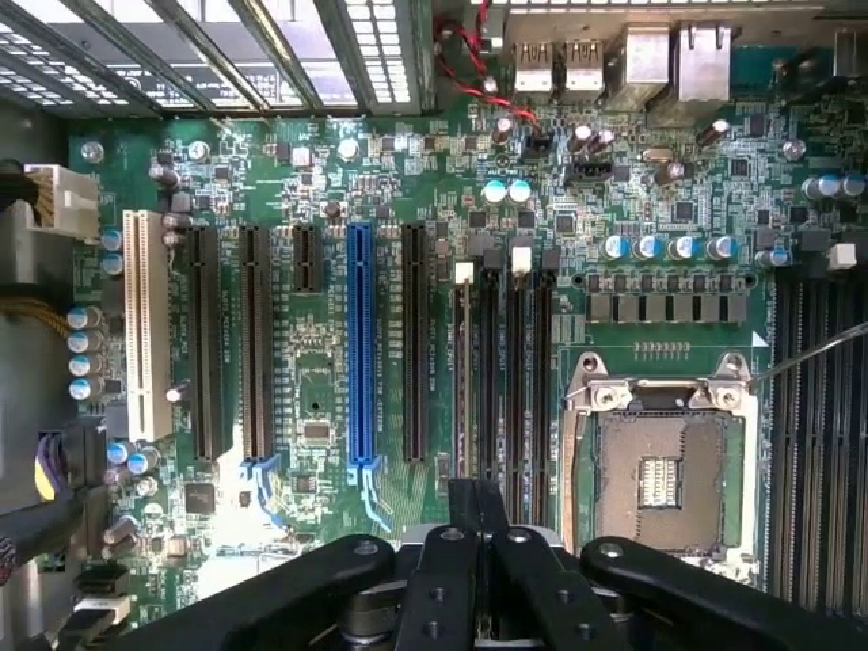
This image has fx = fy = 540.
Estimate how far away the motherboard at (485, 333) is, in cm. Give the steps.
Real span ~ 26.7 cm
Edges: (77, 358), (775, 316)
Apparent span = sqrt((775 - 77)**2 + (358 - 316)**2) = 699 px
Depth = focal length * real span / apparent span = 540 * 26.7 / 699 = 20.6 cm
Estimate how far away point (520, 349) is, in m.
0.20
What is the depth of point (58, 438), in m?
0.18
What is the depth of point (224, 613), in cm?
8.0
